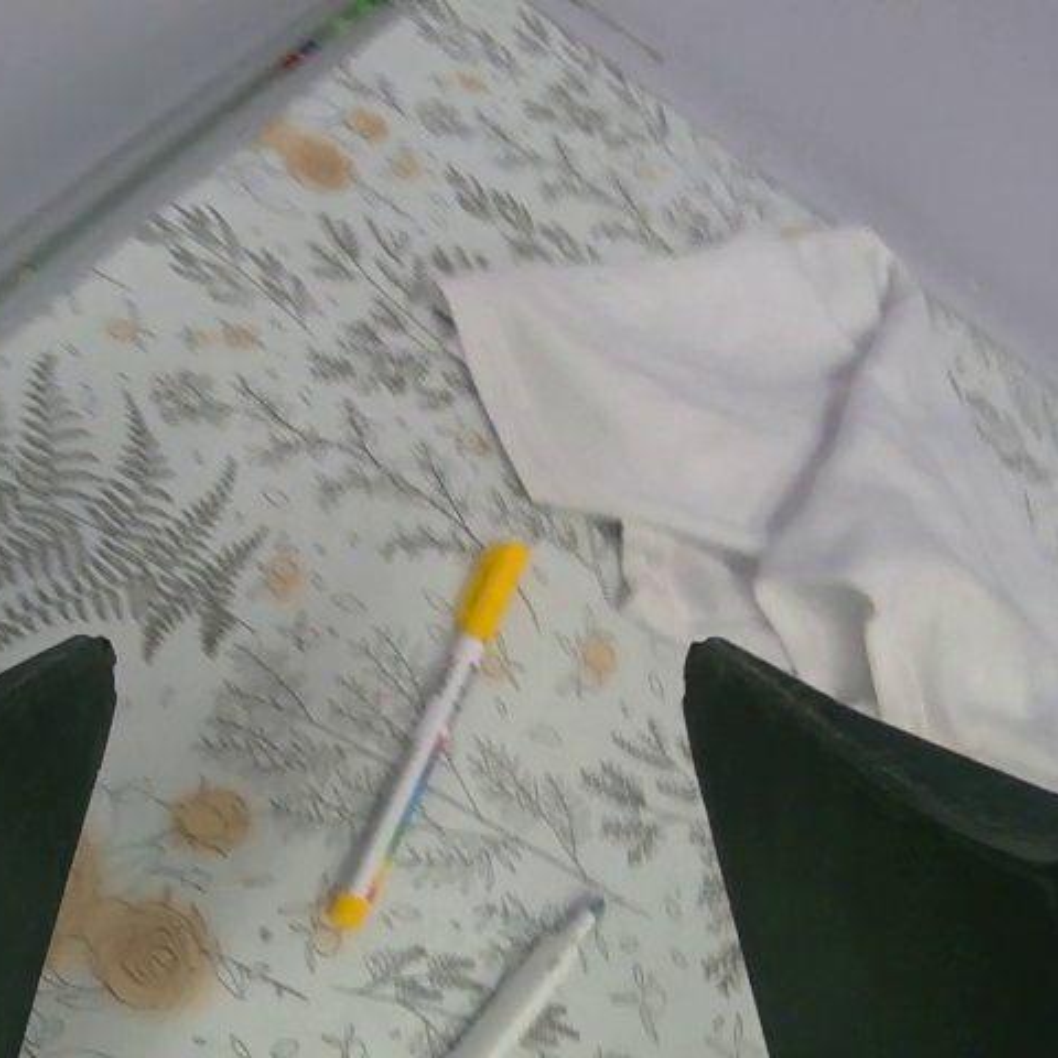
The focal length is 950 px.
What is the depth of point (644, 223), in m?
0.455
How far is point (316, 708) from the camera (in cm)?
30.2
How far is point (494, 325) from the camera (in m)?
0.374
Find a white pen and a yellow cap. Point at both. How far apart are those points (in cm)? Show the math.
White pen: pixel (530, 986), depth ≈ 28.5 cm
Yellow cap: pixel (503, 560), depth ≈ 33.7 cm
Gap in the image plane ≈ 12.7 cm
Depth gap = 33.7 - 28.5 = 5.2 cm
Straight-line distance = √(gap in the image plane² + depth gap²) = √(12.7² + 5.2²) = 13.7 cm
